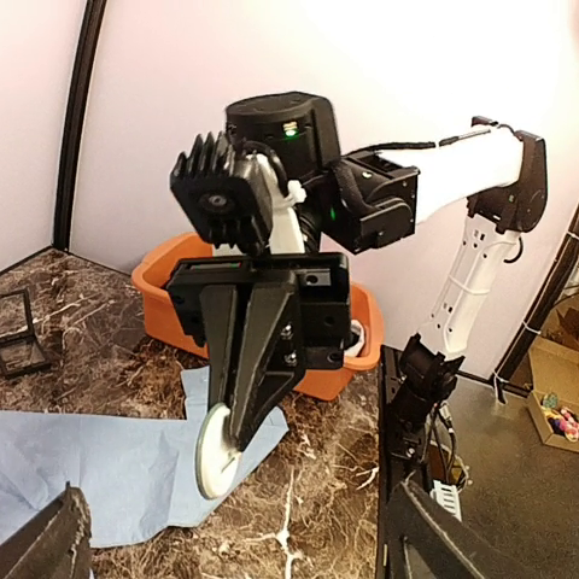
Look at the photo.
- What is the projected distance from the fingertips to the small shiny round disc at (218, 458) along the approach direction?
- 5.7 centimeters.
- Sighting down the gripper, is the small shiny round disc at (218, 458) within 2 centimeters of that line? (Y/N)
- N.
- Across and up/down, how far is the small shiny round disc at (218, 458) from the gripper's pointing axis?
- 0.8 centimeters left, then 4.2 centimeters down.
